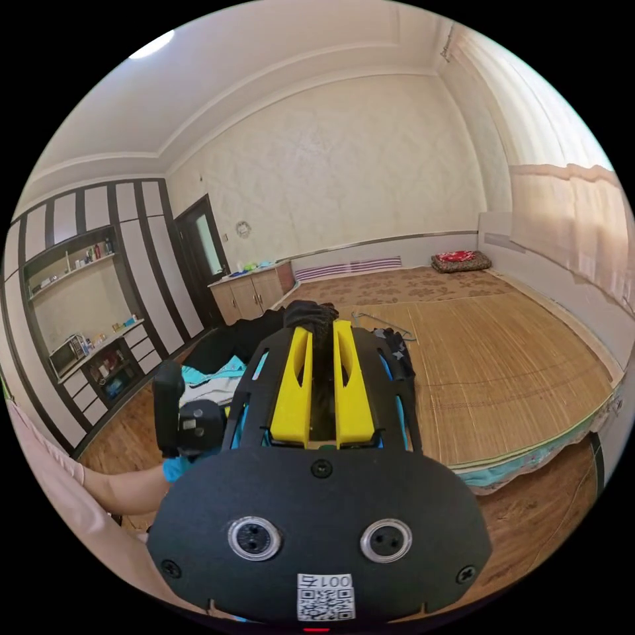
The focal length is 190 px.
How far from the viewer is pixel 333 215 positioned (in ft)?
5.755

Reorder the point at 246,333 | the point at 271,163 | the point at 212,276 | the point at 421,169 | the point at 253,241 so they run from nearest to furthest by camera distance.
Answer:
the point at 246,333, the point at 421,169, the point at 271,163, the point at 253,241, the point at 212,276

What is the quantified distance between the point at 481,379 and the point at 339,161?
82.00 inches

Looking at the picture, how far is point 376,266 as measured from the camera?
1.859 m

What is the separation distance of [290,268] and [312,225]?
0.549 m

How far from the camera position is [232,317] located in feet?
7.334

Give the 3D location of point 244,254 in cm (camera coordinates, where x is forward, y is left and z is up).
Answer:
(223.8, 99.5, 88.4)

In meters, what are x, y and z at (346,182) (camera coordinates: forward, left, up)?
(1.552, -0.260, 1.396)

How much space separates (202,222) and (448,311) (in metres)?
3.100

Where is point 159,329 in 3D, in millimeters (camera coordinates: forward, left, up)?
(2131, 2350, -94)

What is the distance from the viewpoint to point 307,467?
0.045 m

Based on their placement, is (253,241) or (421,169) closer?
(421,169)

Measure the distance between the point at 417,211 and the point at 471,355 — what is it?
160.2cm

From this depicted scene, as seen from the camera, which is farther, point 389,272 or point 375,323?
point 389,272

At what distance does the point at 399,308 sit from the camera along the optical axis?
1020 mm

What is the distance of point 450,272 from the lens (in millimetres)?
1391

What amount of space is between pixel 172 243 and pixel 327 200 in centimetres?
251.2

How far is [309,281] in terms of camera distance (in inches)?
82.74

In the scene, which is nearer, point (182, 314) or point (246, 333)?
point (246, 333)

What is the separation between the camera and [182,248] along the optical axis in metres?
2.432

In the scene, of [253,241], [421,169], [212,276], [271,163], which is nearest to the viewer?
[421,169]

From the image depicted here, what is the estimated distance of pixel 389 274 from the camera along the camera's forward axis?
5.546 feet

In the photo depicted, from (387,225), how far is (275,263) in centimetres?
125.5
